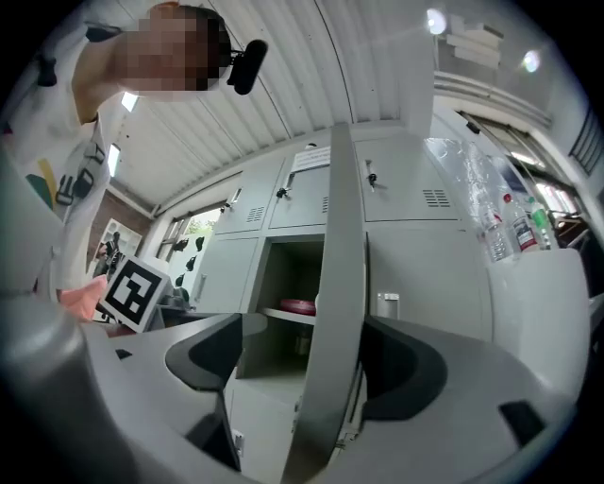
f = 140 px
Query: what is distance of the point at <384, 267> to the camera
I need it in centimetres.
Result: That's 27.6 centimetres.
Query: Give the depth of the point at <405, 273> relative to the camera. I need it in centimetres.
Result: Maybe 25.3 centimetres.
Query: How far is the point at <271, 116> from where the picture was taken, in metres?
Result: The camera is 1.252 metres from the point at <271, 116>.
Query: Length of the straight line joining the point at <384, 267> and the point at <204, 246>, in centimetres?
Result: I get 228.2 centimetres.
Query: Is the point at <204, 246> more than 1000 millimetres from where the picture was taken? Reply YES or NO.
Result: YES
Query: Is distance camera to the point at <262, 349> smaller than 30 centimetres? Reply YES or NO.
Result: NO
